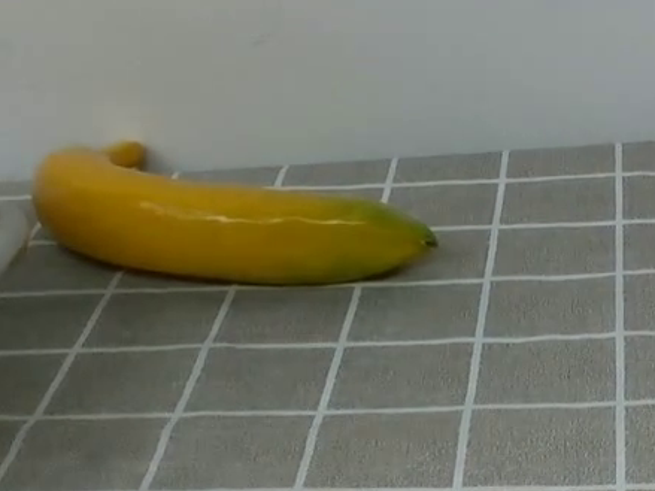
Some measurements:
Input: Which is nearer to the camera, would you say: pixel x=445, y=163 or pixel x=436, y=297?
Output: pixel x=436, y=297
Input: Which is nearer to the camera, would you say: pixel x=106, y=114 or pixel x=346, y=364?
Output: pixel x=346, y=364
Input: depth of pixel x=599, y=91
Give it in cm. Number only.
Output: 52.3
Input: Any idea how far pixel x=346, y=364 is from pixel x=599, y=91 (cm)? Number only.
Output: 17.1
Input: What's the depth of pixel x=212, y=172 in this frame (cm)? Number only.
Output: 56.3
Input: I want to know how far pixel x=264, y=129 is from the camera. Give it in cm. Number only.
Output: 55.2
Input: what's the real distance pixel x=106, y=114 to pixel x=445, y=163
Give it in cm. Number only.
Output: 13.9
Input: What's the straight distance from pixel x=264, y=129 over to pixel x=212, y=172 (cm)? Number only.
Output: 3.0
